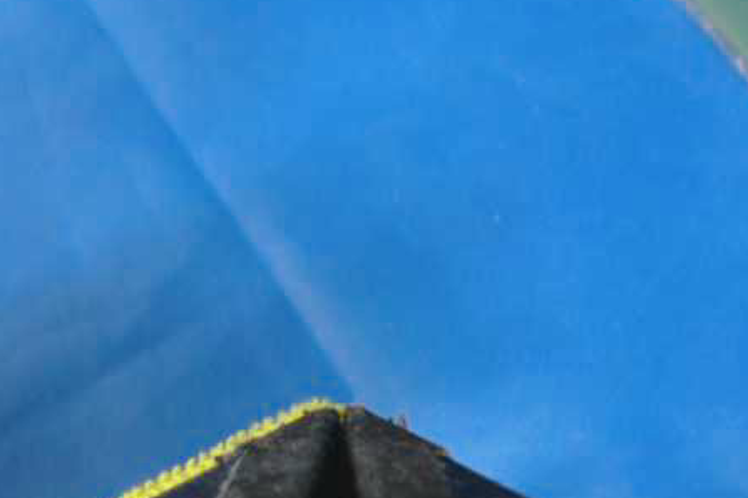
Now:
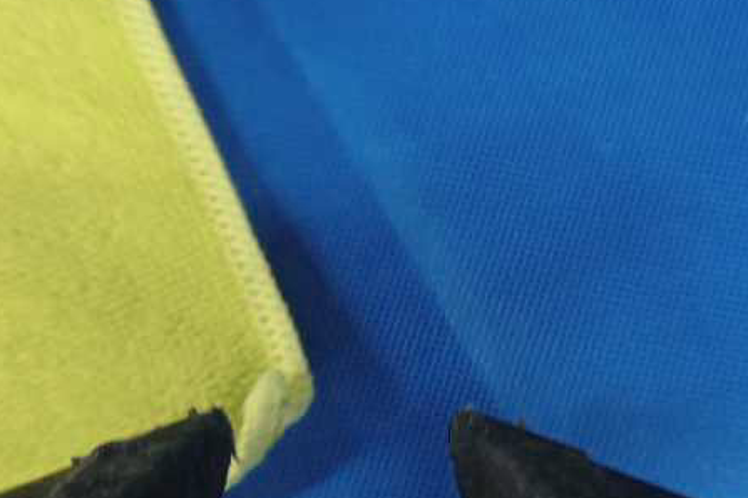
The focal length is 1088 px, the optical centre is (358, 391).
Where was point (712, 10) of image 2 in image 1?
[393, 132]
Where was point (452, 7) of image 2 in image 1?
[234, 141]
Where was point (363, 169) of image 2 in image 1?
[186, 240]
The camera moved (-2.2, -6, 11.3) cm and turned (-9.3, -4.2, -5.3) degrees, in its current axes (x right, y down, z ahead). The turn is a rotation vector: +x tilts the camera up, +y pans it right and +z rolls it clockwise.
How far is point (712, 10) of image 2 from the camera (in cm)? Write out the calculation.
Match in image 1: (393, 132)
Lens distortion: small
With the camera's turn undone = (393, 132) rotated by (9.3, 4.2, 5.3) degrees = (511, -57)
Disparity in x = 511 - 712 = -201 px
Pixels from centre = 511 - 358 = 153 px
Depth = (focal length · move right - pixels from centre · move ahead) / disparity = (1088 · (-2.2) - 153 · 11.3) / (-201) = (-2393.6 - 1728.9) / (-201) = -4122.5 / (-201) = 20.5 cm
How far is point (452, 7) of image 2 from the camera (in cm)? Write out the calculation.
Match in image 1: (234, 141)
Lens distortion: small
With the camera's turn undone = (234, 141) rotated by (9.3, 4.2, 5.3) degrees = (343, -59)
Disparity in x = 343 - 452 = -109 px
Pixels from centre = 343 - 358 = -15 px
Depth = (focal length · move right - pixels from centre · move ahead) / disparity = (1088 · (-2.2) - (-15) · 11.3) / (-109) = (-2393.6 - (-169.5)) / (-109) = -2224.1 / (-109) = 20.4 cm
